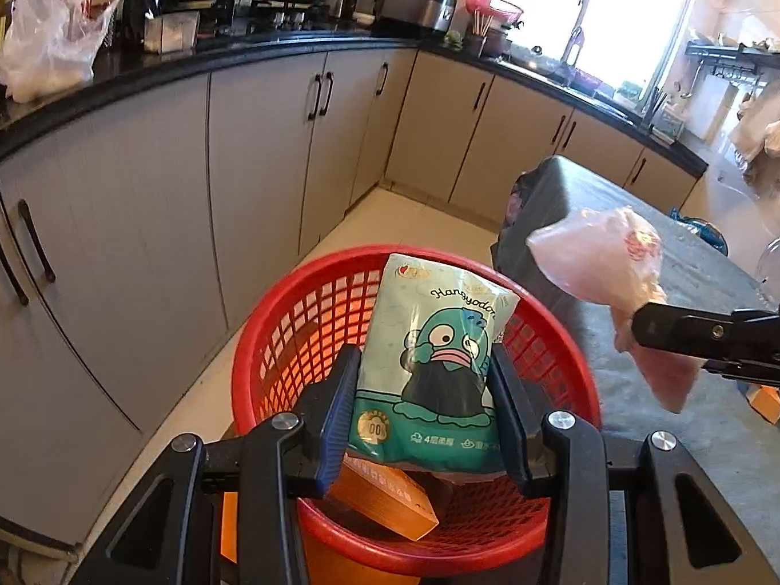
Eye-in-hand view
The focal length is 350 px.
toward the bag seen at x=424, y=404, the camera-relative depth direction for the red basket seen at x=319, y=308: closer
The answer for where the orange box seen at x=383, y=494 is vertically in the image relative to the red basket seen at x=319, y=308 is down.
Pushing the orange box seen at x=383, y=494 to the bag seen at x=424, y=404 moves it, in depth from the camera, closer
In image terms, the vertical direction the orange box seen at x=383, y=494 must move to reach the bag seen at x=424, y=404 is up.
